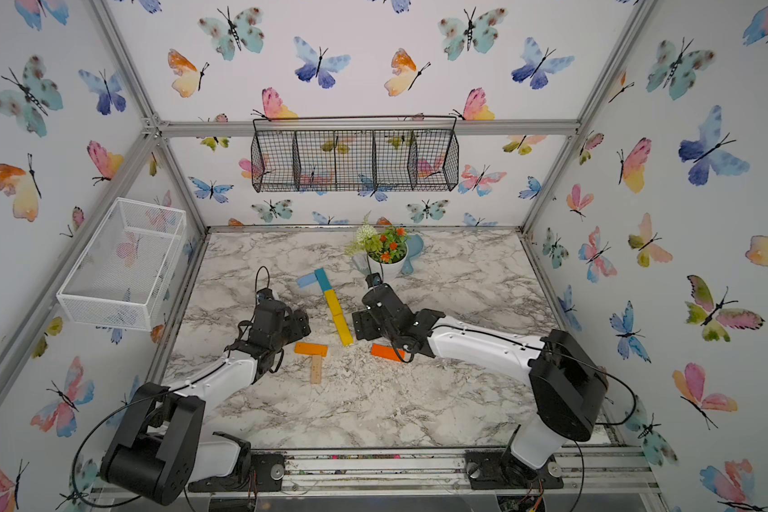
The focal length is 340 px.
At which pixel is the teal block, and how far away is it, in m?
(320, 273), 1.111 m
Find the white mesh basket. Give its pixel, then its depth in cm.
(131, 256), 89.3 cm
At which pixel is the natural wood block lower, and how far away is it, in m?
(316, 359), 0.916 m
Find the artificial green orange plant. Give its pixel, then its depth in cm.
(387, 246), 98.3 cm
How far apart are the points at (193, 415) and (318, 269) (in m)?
0.712
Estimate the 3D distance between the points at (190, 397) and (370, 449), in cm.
48.2
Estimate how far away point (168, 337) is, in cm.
102.3
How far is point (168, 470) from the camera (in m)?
0.413
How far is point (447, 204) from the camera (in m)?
1.205
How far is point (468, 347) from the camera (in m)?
0.549
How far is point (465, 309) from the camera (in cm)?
103.2
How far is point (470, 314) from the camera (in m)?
1.012
